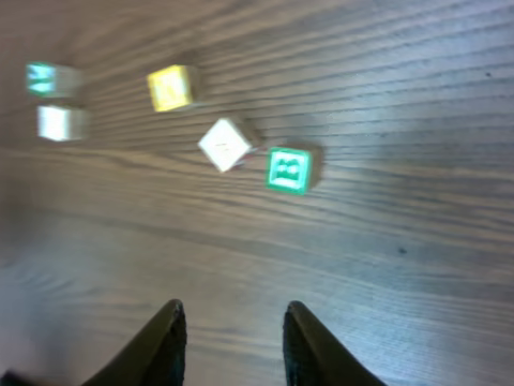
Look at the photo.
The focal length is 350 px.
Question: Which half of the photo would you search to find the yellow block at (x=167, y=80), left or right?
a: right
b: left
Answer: b

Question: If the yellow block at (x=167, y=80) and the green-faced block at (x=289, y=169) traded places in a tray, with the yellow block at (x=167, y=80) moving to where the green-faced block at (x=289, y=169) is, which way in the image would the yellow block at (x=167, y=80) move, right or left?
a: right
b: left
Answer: a

